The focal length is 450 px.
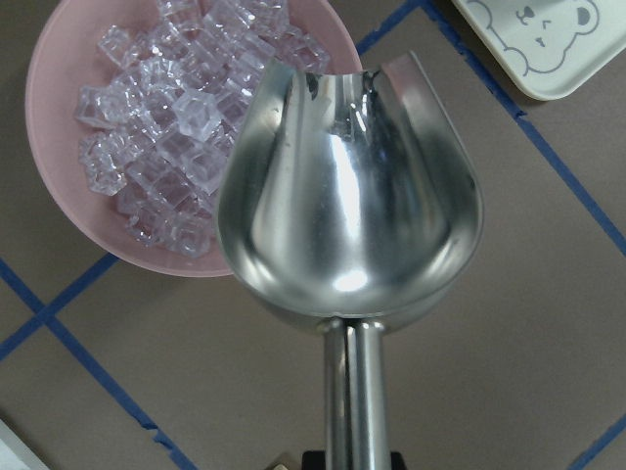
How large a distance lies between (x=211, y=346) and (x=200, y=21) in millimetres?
242

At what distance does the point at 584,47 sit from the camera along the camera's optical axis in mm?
386

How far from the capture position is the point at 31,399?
0.357 metres

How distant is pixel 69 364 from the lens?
359 mm

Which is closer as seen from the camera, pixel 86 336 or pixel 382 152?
pixel 382 152

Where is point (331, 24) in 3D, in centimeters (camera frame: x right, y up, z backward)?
(1.1, 13.1, -28.4)

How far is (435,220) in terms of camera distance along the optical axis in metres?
0.135

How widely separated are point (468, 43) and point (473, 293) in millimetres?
211

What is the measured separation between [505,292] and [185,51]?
1.031 ft

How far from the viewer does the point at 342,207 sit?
137 mm

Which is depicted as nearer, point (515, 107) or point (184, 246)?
point (184, 246)

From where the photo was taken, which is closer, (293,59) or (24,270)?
(293,59)

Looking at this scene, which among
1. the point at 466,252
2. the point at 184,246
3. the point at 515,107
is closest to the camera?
the point at 466,252

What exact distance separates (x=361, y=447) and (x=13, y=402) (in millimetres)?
365

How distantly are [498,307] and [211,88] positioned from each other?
289mm

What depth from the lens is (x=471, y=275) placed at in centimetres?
38.4

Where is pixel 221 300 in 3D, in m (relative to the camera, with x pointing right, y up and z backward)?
(-0.075, -0.054, -0.367)

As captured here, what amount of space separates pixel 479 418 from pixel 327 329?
1.074ft

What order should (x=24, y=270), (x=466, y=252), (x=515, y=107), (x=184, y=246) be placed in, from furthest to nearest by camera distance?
(x=515, y=107) → (x=24, y=270) → (x=184, y=246) → (x=466, y=252)

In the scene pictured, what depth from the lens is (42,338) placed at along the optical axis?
357 millimetres

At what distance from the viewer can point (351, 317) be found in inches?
4.74

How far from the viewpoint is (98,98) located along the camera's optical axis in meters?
0.299

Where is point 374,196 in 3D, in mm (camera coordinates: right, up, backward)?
(18, 11, -138)
